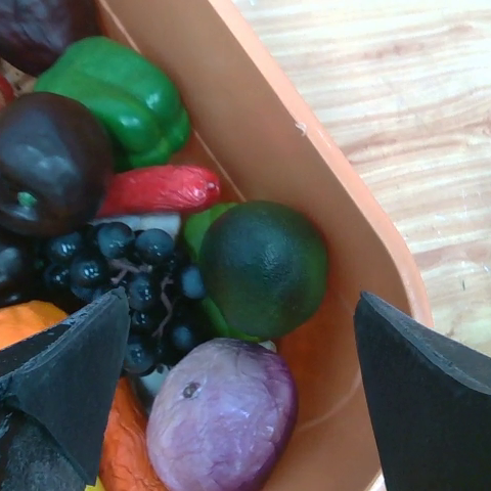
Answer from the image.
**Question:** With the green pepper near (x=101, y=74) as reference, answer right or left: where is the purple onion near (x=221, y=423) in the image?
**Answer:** right

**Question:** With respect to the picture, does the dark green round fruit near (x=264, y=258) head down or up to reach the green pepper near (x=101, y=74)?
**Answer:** up

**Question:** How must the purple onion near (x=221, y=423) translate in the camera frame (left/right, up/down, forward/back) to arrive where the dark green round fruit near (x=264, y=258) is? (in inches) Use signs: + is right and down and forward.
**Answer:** (0.7, -2.7, -0.6)

